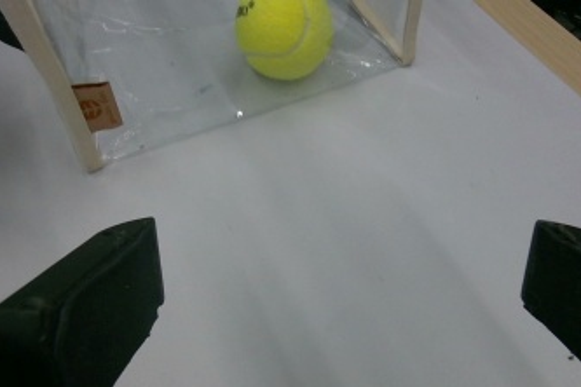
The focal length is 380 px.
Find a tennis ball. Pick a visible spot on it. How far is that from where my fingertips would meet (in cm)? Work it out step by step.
Where the fingertips would meet: pixel (339, 230), depth: about 11.2 cm
Tennis ball: pixel (283, 27), depth: about 23.3 cm
Forward = object depth - fingertip depth = 23.3 - 11.2 = 12.1 cm
Right of the fingertips: about -2.5 cm
Down from the fingertips: about -11.9 cm
Total distance = sqrt(forward^2 + right^2 + down^2) = sqrt(12.1^2 + (-2.5)^2 + (-11.9)^2) = 17.2 cm
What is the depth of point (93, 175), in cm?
23.0
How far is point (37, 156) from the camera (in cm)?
23.3
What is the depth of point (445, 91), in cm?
29.6
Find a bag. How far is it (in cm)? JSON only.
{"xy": [152, 81], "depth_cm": 27.2}
